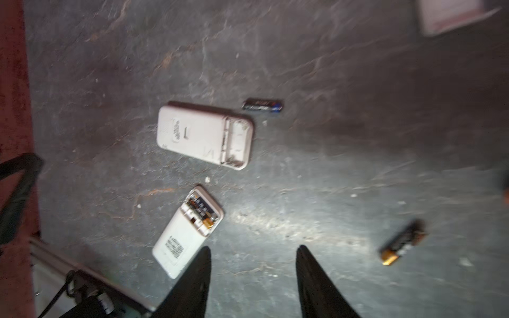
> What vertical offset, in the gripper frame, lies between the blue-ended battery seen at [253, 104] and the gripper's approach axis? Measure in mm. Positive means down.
-46
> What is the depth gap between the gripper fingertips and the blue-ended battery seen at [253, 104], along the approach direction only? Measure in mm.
136
